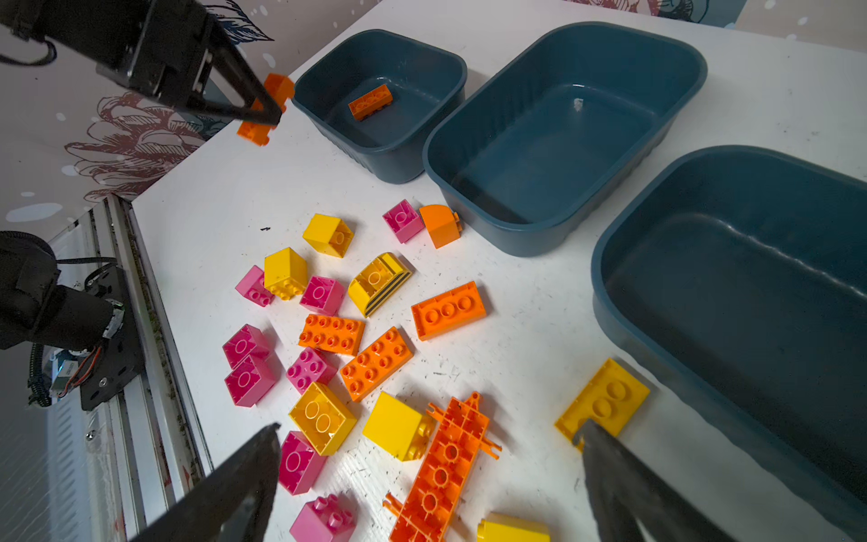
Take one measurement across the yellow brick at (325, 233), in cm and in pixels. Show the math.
Actual size ≈ 4.9 cm
Opposite edges: (308, 225), (348, 245)
Size in pixels = √((348 − 308)² + (245 − 225)²) = 45 px
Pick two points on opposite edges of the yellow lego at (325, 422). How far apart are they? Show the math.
Actual size ≈ 5.2 cm
Opposite edges: (302, 396), (342, 442)
Size in pixels = √((342 − 302)² + (442 − 396)²) = 61 px
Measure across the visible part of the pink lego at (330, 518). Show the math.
Actual size ≈ 3.9 cm
Opposite edges: (297, 518), (353, 518)
Size in pixels = 353 − 297 = 56 px
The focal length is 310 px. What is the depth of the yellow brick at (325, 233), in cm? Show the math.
Distance = focal length × actual size ÷ size in pixels = 310 × 4.9 ÷ 45 = 33.8 cm
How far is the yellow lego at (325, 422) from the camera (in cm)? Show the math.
Distance = focal length × actual size ÷ size in pixels = 310 × 5.2 ÷ 61 = 26.4 cm
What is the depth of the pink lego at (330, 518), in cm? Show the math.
Distance = focal length × actual size ÷ size in pixels = 310 × 3.9 ÷ 56 = 21.6 cm
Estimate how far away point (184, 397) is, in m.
0.344
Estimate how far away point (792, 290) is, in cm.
22.0
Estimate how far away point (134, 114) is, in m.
0.536
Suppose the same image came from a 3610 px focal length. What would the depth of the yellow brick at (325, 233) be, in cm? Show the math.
Distance = focal length × actual size ÷ size in pixels = 3610 × 4.9 ÷ 45 = 393.1 cm
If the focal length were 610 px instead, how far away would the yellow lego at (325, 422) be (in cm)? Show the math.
Distance = focal length × actual size ÷ size in pixels = 610 × 5.2 ÷ 61 = 52.0 cm
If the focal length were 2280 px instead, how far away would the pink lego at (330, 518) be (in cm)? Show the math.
Distance = focal length × actual size ÷ size in pixels = 2280 × 3.9 ÷ 56 = 158.8 cm
